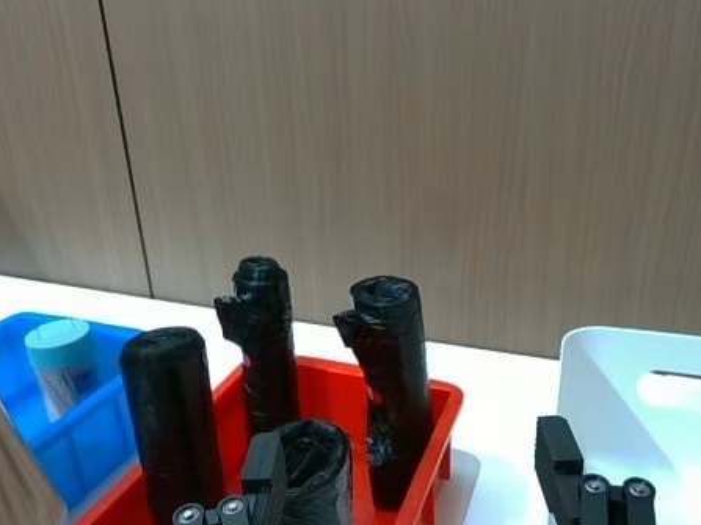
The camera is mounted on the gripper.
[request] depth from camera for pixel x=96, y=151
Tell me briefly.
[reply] The camera sees pixel x=96, y=151 at a depth of 72.3 centimeters.
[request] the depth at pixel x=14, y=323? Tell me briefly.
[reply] Pixel x=14, y=323 has a depth from the camera of 57.7 centimeters.
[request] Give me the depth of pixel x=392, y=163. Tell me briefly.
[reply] The distance between the lens and pixel x=392, y=163 is 60.0 centimeters.
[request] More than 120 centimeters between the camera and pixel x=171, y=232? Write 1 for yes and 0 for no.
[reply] 0
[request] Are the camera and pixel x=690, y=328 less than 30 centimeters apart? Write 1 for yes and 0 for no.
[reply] 0
